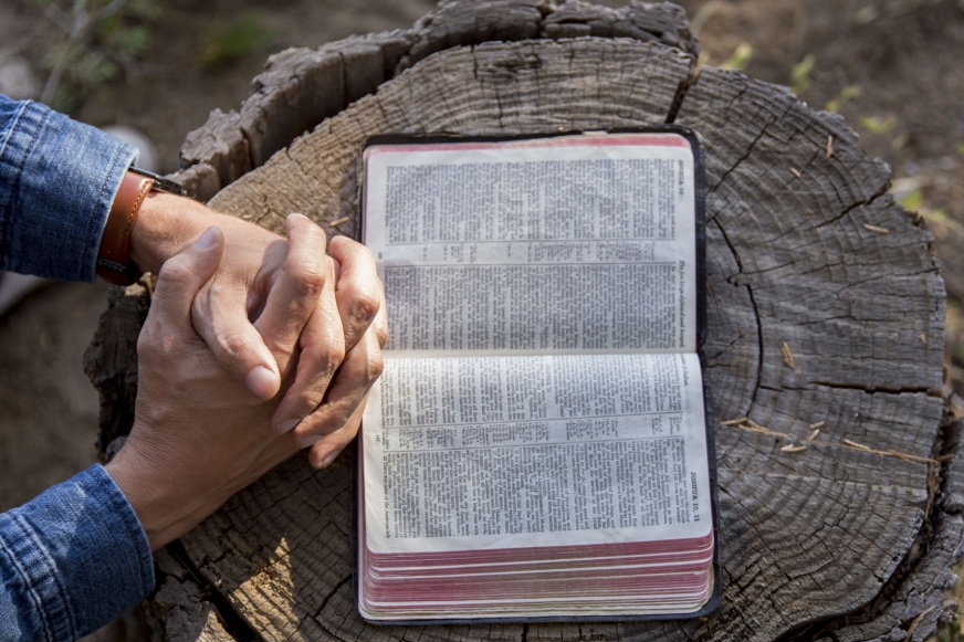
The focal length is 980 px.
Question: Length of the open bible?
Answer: 23.2 cm

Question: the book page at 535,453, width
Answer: 9.0 cm

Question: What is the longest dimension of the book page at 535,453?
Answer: 16.1 cm

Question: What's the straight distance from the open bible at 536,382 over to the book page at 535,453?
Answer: 3.4 cm

